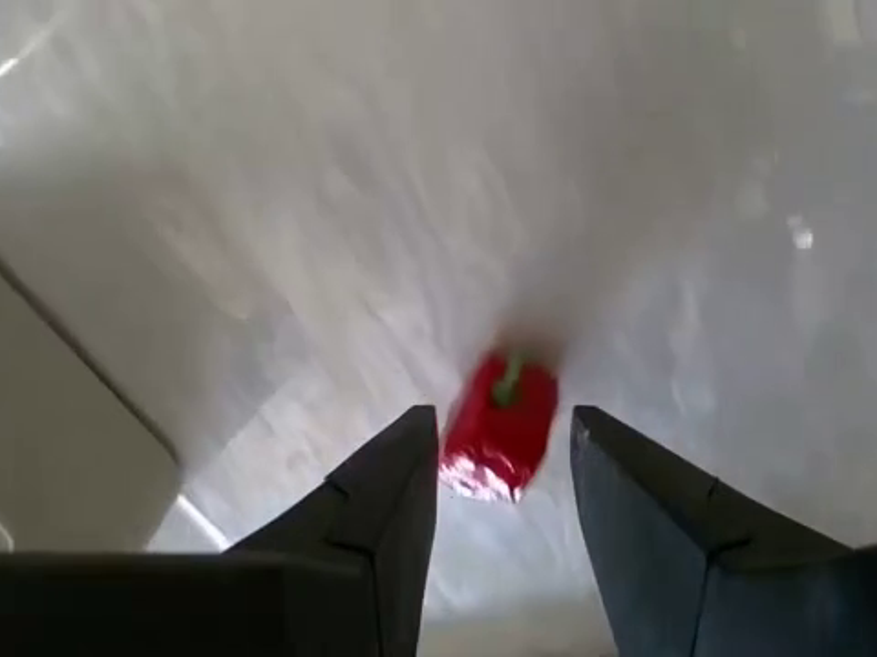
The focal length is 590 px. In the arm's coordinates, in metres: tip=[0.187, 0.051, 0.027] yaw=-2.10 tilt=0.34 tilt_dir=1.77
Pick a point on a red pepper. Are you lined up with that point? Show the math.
Red pepper: pixel (503, 413)
Spot straight below the gripper: (543, 324)
Error right in the picture ≈ -0.005 m
Error up in the picture ≈ -0.015 m
Picture right, in the arm's axes = (cos(yaw), sin(yaw)) = (cos(-2.10), sin(-2.10)) = (-0.505, -0.863)
Picture up, in the arm's axes = (-sin(yaw), cos(yaw)) = (0.863, -0.505)
Move = error right × picture right + error up × picture up = -0.005 × (-0.505, -0.863) + (-0.015) × (0.863, -0.505) = (-0.010, 0.012) m
Target = tip + move = (0.187, 0.051) + (-0.010, 0.012) = (0.177, 0.063) m
Length of the move = √((-0.010)² + 0.012²) = 0.016 m
Lined up (within 0.02 m)? 0.016 < 0.02, so yes
